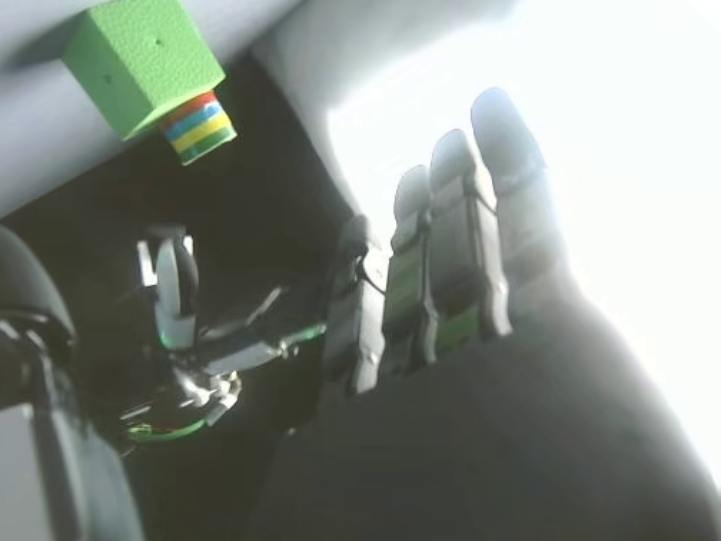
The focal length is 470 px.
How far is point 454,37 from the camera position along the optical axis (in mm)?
486

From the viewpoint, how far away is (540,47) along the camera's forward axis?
0.456 meters

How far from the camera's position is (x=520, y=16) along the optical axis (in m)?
0.453

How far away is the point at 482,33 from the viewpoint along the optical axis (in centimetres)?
47.3

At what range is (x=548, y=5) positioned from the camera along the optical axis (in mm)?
438

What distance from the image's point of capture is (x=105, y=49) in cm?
29.4

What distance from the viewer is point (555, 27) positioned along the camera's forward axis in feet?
1.454

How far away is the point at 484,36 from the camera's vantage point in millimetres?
474
